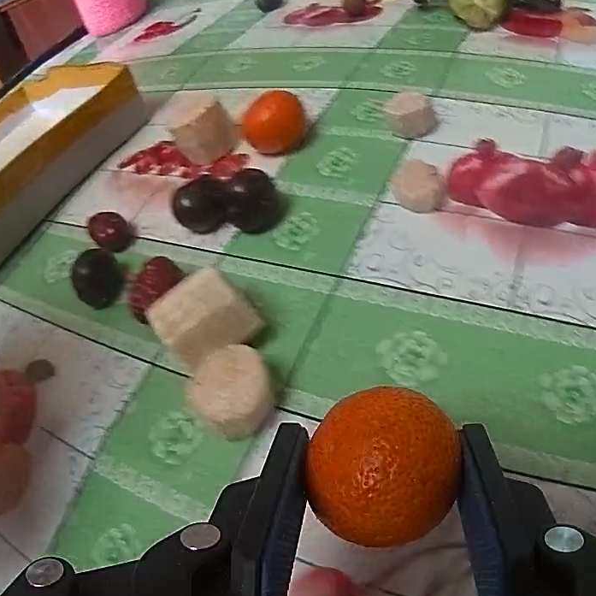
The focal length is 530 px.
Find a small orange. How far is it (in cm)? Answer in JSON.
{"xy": [276, 119], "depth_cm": 25.0}
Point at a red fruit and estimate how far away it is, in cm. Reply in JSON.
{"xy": [315, 593], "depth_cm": 13.3}
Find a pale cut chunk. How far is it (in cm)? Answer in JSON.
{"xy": [229, 389], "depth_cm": 16.4}
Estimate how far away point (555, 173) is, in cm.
23.2
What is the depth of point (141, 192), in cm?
26.9
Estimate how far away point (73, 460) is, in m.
0.170
